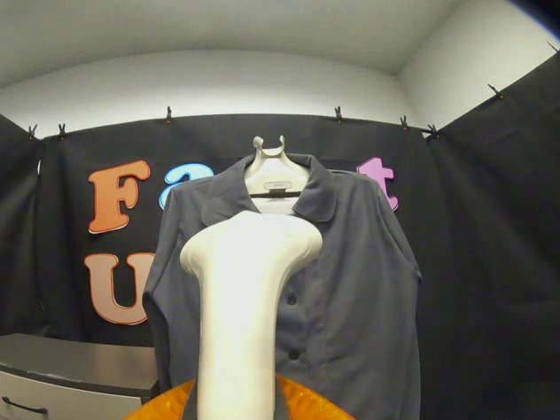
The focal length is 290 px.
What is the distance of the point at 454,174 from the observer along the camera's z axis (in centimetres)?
127.6

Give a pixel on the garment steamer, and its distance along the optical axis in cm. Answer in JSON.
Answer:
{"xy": [240, 354], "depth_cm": 10.4}

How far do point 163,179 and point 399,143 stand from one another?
1159 mm

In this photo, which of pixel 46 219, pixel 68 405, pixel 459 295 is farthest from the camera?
pixel 459 295

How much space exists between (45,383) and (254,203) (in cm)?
53.5

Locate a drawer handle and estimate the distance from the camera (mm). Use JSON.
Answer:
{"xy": [32, 409], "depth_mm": 246}

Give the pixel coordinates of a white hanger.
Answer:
(274,170)

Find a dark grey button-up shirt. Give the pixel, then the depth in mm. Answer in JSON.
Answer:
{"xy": [351, 301], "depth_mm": 435}

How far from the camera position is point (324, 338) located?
0.407 meters

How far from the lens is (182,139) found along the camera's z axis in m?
1.216

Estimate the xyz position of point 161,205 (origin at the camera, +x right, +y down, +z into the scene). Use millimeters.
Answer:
(-470, -34, 1099)

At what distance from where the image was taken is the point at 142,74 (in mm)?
1953

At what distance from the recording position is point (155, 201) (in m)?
1.100

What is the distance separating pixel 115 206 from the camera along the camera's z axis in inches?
41.86

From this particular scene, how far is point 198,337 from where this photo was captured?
15.13 inches

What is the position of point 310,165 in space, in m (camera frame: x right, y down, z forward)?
(0.057, -0.096, 0.531)

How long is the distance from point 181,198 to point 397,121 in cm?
141.9

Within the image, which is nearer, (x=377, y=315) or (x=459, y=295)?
(x=377, y=315)

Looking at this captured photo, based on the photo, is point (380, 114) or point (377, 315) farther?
point (380, 114)

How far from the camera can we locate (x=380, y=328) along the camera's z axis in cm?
41.3

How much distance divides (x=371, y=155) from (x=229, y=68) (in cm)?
156.6
